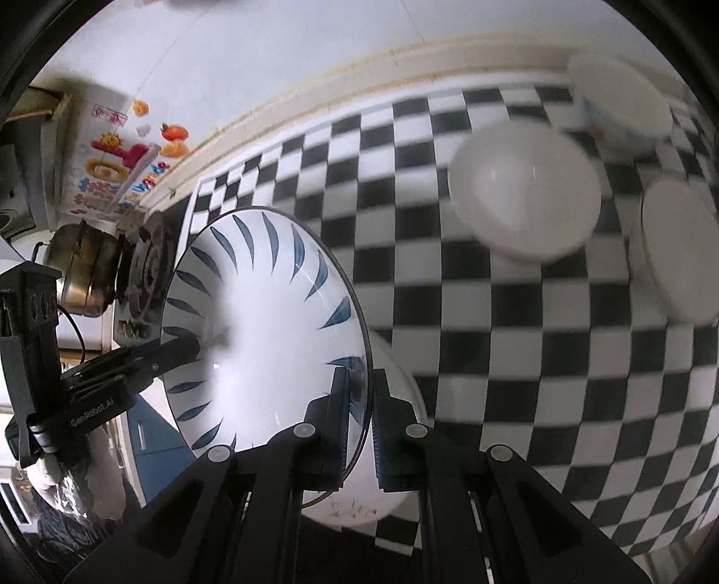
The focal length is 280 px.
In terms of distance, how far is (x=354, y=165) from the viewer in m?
0.284

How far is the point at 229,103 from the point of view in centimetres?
31.4

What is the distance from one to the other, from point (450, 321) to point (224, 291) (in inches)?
6.90

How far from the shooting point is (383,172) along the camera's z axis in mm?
265

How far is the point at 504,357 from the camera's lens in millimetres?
195

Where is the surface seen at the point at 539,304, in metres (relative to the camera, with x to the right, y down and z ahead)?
(0.144, 0.000, 0.185)

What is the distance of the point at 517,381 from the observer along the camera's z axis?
18.7cm

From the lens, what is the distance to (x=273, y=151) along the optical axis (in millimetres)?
359

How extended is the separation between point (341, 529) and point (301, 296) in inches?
11.09

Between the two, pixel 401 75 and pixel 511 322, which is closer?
pixel 511 322

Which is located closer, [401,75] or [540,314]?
[540,314]

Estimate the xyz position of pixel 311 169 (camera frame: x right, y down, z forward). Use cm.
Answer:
(-5.7, -17.0, 31.6)

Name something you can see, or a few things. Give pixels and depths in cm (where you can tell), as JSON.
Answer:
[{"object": "pot", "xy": [83, 265]}, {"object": "plain bowls", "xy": [526, 193], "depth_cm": 16.1}]

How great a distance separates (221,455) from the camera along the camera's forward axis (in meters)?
0.062

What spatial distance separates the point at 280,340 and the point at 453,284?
5.75 inches

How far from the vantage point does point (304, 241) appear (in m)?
0.130

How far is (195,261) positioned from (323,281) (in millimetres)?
107

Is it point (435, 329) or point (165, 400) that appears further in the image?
point (165, 400)
